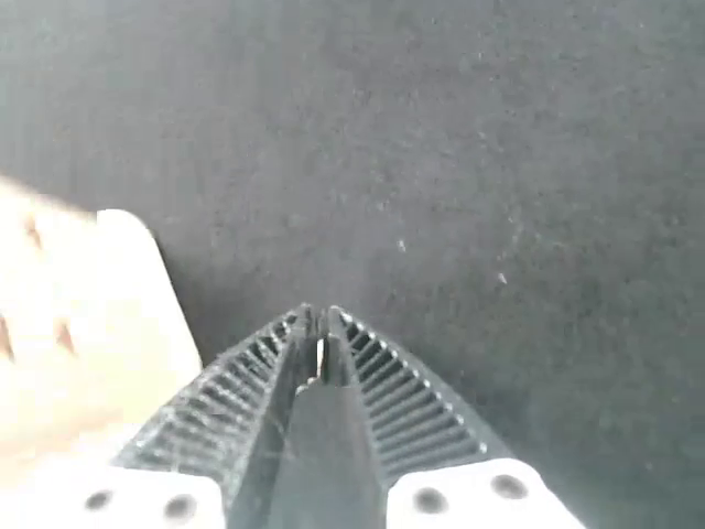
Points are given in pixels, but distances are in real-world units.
distance from the spot at (542, 429) to the spot at (521, 68) is roughly 10.1 centimetres
The vector from the spot at (281, 57) to the spot at (573, 343) has a length of 13.0 centimetres.
The straight-line distance between the spot at (220, 141) and the spot at (615, 24) is 12.7 centimetres.
